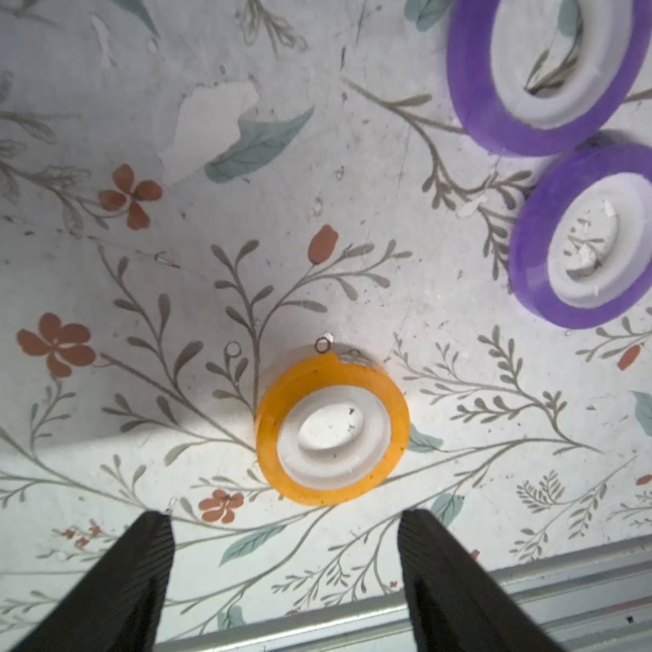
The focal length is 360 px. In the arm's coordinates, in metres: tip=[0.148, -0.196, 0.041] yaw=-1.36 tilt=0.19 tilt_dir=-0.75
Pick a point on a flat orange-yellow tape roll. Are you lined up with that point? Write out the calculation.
Flat orange-yellow tape roll: pixel (266, 440)
Where the gripper would land: (279, 440)
Error right in the picture ≈ -0.004 m
Error up in the picture ≈ 0.000 m
Picture right, in the arm's axes = (cos(yaw), sin(yaw)) = (cos(-1.36), sin(-1.36)) = (0.209, -0.978)
Picture up, in the arm's axes = (-sin(yaw), cos(yaw)) = (0.978, 0.209)
Move = error right × picture right + error up × picture up = -0.004 × (0.209, -0.978) + 0.000 × (0.978, 0.209) = (-0.001, 0.004) m
New position = tip + move = (0.148, -0.196) + (-0.001, 0.004) = (0.147, -0.192) m
Distance to move = √((-0.001)² + 0.004²) = 0.004 m
Lined up (within 0.02 m)? 0.004 < 0.02, so yes
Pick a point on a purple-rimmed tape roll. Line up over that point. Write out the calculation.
Purple-rimmed tape roll: pixel (470, 85)
Where the gripper would land: (279, 440)
Error right in the picture ≈ 0.056 m
Error up in the picture ≈ 0.103 m
Picture right, in the arm's axes = (cos(yaw), sin(yaw)) = (cos(-1.36), sin(-1.36)) = (0.209, -0.978)
Picture up, in the arm's axes = (-sin(yaw), cos(yaw)) = (0.978, 0.209)
Move = error right × picture right + error up × picture up = 0.056 × (0.209, -0.978) + 0.103 × (0.978, 0.209) = (0.112, -0.033) m
New position = tip + move = (0.148, -0.196) + (0.112, -0.033) = (0.260, -0.229) m
Distance to move = √(0.112² + (-0.033)²) = 0.117 m
Lined up already (within 0.02 m)? 0.117 ≥ 0.02, so no
